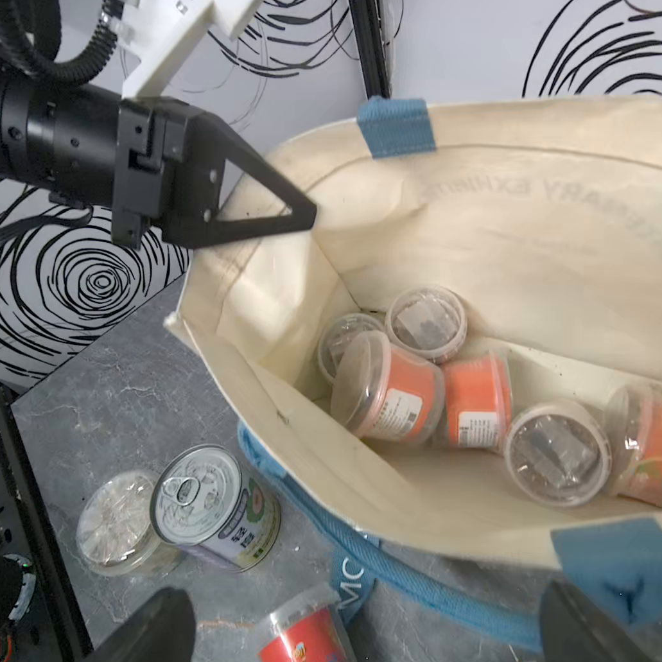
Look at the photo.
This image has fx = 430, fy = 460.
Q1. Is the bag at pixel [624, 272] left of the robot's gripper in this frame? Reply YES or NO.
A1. NO

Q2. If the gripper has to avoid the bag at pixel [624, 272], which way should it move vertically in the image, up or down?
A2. down

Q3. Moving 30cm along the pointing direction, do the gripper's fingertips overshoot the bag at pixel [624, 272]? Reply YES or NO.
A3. YES

